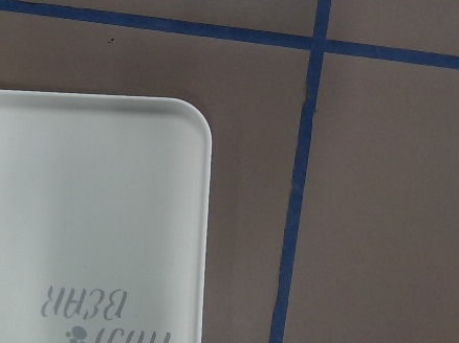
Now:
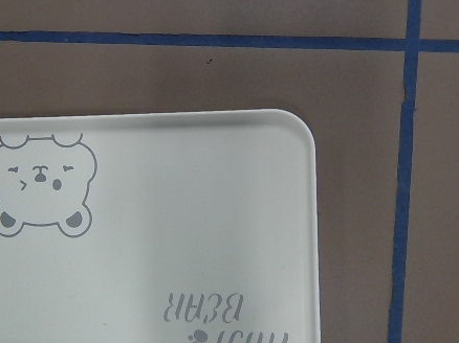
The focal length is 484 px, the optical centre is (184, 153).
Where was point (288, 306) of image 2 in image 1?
[173, 305]
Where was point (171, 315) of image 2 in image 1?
[49, 310]
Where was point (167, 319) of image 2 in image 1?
[44, 314]
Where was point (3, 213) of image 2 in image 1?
out of view
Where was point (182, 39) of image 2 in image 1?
[83, 13]
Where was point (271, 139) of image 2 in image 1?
[169, 130]
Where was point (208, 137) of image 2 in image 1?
[102, 122]
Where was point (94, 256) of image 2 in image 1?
out of view
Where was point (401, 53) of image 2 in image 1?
[307, 52]
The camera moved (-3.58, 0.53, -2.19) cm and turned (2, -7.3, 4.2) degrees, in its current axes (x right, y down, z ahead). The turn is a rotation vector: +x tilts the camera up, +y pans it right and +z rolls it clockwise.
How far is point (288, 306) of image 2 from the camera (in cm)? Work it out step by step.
Same point in image 1: (173, 305)
Lens distortion: small
Without the rotation = (173, 305) rotated by (-2, 7.3, -4.2) degrees = (247, 323)
Shift in x = 247 - 288 = -41 px
Pixels from centre = 247 - 184 = 63 px
Depth = (focal length * move right - pixels from centre * move ahead) / shift = (484 * (-3.58) - 63 * (-2.19)) / (-41) = (-1732.72 - (-137.97)) / (-41) = -1594.75 / (-41) = 38.9 cm
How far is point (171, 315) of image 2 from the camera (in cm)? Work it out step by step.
Same point in image 1: (49, 310)
Lens distortion: small
Without the rotation = (49, 310) rotated by (-2, 7.3, -4.2) degrees = (124, 332)
Shift in x = 124 - 171 = -47 px
Pixels from centre = 124 - 184 = -60 px
Depth = (focal length * move right - pixels from centre * move ahead) / shift = (484 * (-3.58) - (-60) * (-2.19)) / (-47) = (-1732.72 - 131.4) / (-47) = -1864.12 / (-47) = 39.7 cm
